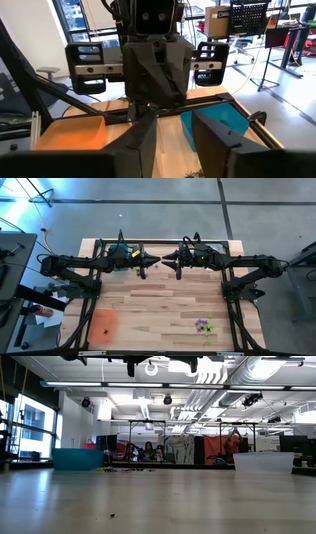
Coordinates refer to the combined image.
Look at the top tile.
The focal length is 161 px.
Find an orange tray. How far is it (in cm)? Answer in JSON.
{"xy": [75, 131], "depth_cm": 57.0}
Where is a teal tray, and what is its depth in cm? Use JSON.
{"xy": [230, 116], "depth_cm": 55.9}
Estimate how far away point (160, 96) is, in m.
0.134
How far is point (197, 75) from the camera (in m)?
0.218
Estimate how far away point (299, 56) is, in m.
2.890
